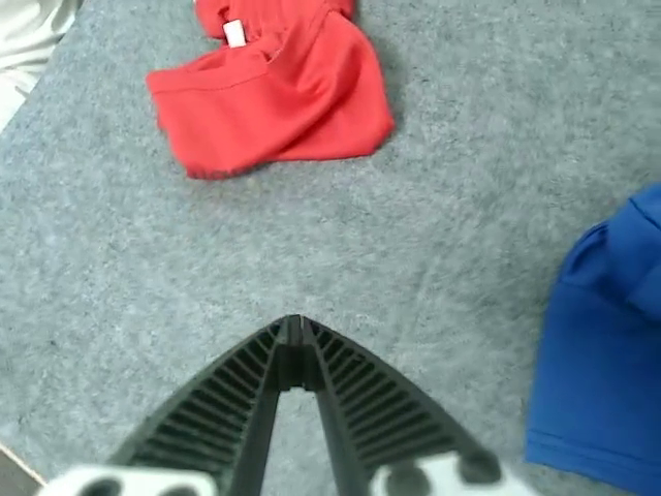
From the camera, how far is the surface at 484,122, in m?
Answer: 0.314 m
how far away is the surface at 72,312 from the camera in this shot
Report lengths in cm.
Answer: 34.9 cm
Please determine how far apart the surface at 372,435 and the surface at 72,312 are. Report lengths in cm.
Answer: 32.9 cm
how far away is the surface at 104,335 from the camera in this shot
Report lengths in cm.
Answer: 33.9 cm
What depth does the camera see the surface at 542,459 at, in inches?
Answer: 10.3 in
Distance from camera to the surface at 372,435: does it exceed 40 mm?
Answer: yes
